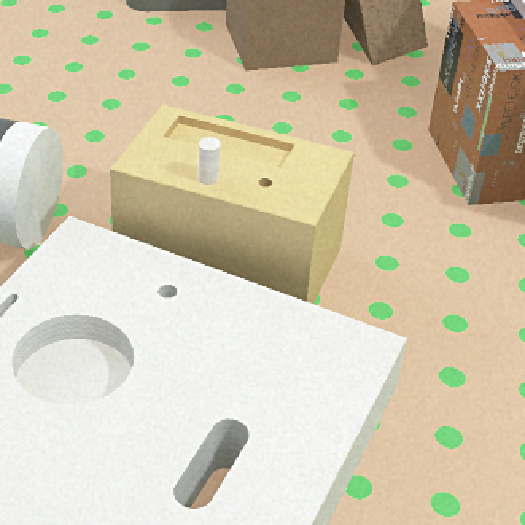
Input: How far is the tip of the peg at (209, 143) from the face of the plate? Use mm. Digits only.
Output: 19
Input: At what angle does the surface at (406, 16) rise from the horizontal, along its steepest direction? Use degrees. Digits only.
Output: 90
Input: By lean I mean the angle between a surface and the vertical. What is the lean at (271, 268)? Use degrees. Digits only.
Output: 0
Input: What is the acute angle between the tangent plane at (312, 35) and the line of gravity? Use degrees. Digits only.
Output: 0
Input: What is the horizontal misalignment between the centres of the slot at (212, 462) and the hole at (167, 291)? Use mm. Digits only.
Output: 92
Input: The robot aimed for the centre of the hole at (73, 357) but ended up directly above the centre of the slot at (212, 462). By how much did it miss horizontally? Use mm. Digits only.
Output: 75
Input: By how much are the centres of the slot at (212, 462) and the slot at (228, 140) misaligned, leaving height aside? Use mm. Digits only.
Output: 162
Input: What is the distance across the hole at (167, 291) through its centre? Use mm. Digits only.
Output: 9
